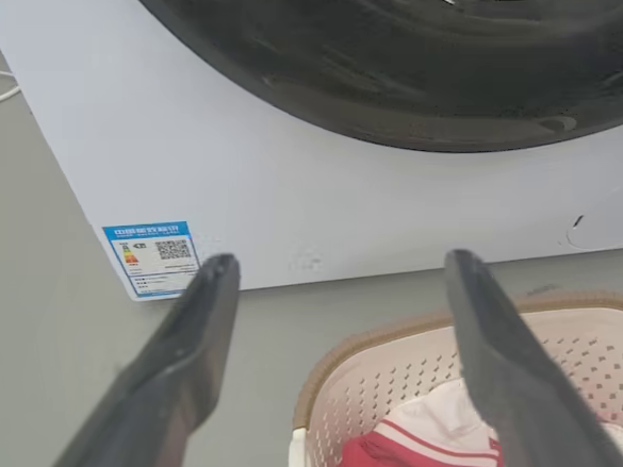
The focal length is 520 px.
(1) What's the depth of the spot at pixel column 65, row 182 in this frame? Measure in millimeters. Number only.
Solution: 708
(2) Depth-wise, the spot at pixel column 78, row 4 or the spot at pixel column 544, row 236: which comes first?
Solution: spot at pixel column 78, row 4
(3) closer one? the spot at pixel column 388, row 45 / the spot at pixel column 454, row 182
Solution: spot at pixel column 388, row 45
(4) Which one is more in the foreground, the spot at pixel column 435, row 53 or the spot at pixel column 58, row 359?
Solution: spot at pixel column 435, row 53
(5) Give the 3D distance separating the spot at pixel column 388, row 45 and the spot at pixel column 65, row 182. Measure in millimeters. Number only.
Solution: 539
(6) How far does the spot at pixel column 544, row 236 sit from the spot at pixel column 78, row 4? Measure in millimeters. Number only.
Solution: 464
